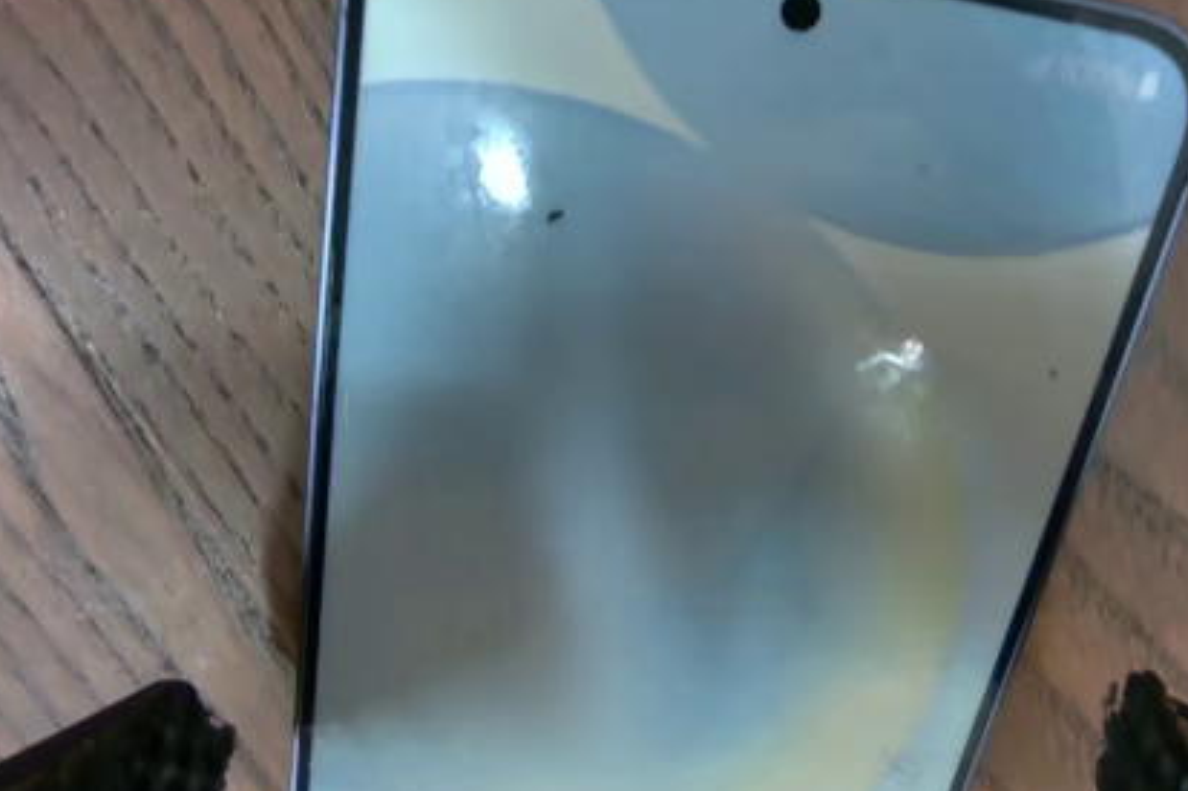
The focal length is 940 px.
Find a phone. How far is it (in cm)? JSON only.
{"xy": [763, 176], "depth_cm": 8.5}
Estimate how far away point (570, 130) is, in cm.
8.2
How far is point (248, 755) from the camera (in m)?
0.11
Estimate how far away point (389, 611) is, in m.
0.10
